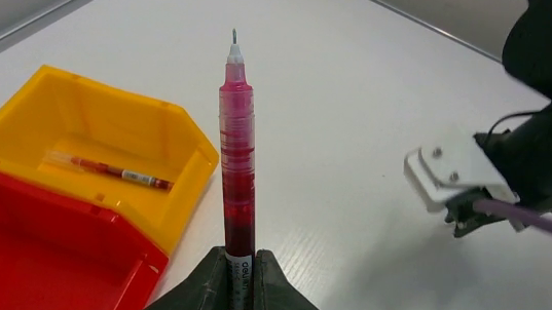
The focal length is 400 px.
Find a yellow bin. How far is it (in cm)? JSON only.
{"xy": [63, 111], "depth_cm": 39.5}
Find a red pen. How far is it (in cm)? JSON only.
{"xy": [236, 94], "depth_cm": 10.6}
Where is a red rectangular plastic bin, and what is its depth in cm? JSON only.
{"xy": [20, 254], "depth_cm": 34.6}
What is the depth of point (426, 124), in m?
0.506
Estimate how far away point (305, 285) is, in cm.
37.3
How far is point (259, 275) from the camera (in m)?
0.115
